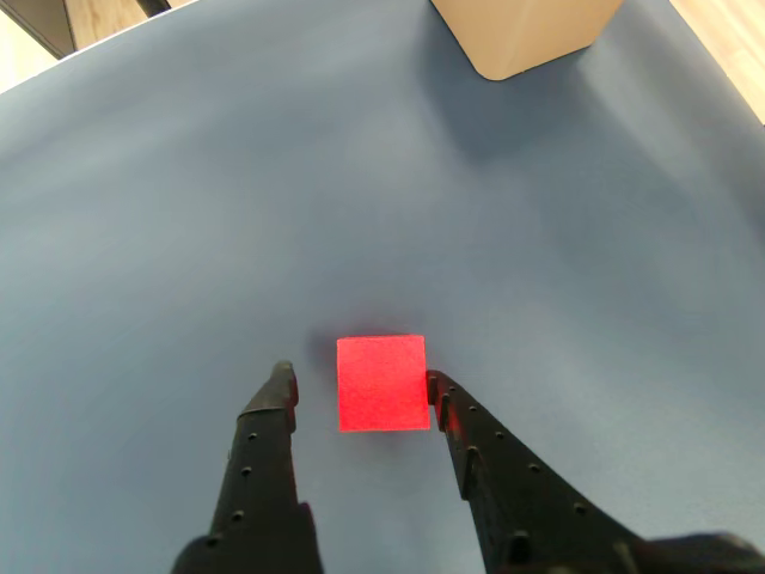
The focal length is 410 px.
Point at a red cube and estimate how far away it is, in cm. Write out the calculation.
Position in the image: (383, 382)
Endpoints: (381, 336), (384, 431)
Span in the image = √((384 - 381)² + (431 - 336)²) = 95 px
True span ≈ 3.4 cm
Distance = focal length × true span / span in the image = 410 × 3.4 / 95 = 14.7 cm
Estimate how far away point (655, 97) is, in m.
0.208
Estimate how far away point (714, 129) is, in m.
0.204
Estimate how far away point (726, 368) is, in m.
0.181
